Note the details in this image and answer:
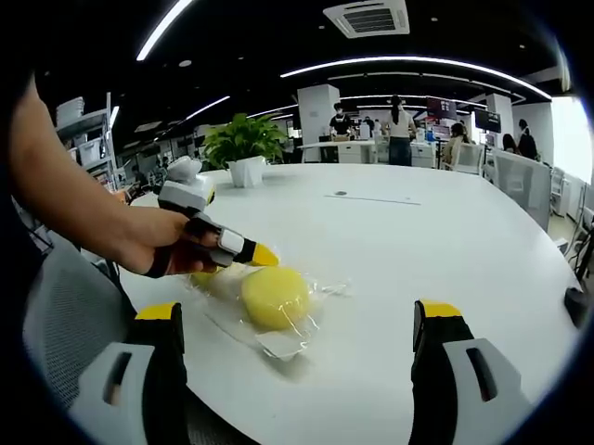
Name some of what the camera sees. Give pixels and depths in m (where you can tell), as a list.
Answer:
- white table (445, 250): 0.271 m
- clear plastic bag (278, 338)

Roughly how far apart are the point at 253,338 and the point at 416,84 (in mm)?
6608

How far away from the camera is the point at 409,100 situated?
4700 millimetres

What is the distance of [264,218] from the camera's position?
498mm

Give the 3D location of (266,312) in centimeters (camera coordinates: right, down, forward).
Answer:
(-3.4, 10.2, 19.2)

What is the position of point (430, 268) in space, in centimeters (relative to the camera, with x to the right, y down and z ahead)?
(20.3, 7.7, 24.4)

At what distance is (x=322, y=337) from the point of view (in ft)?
0.592

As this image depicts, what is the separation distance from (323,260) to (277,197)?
37.9 centimetres

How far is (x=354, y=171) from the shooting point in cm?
88.9

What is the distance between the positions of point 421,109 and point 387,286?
7.059m

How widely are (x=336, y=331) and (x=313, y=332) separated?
2.6 cm

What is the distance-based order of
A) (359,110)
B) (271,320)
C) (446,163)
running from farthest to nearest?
(359,110) → (446,163) → (271,320)

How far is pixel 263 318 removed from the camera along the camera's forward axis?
197 mm

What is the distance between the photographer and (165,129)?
15.440 ft

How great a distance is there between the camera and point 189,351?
162 mm

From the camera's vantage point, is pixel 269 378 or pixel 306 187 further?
pixel 306 187

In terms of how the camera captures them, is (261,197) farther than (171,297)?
Yes

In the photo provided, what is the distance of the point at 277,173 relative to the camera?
3.423 ft
